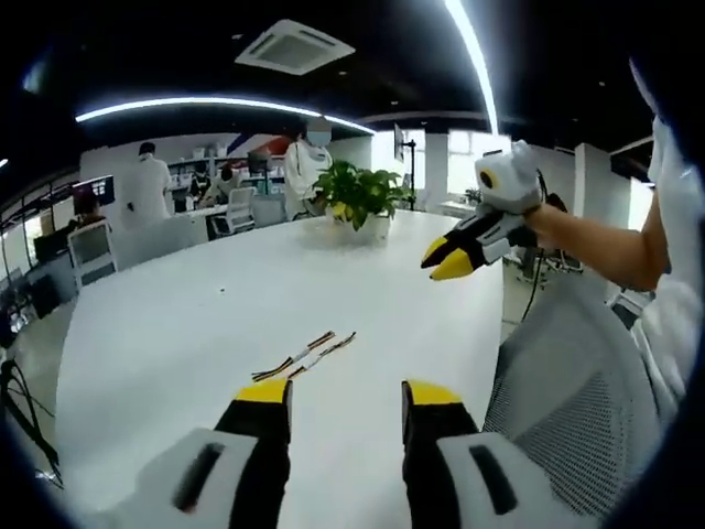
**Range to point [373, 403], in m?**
0.25

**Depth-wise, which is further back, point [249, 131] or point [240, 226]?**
point [249, 131]

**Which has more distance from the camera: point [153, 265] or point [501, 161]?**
point [153, 265]

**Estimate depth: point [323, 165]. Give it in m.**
1.63

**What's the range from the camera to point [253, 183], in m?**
4.67

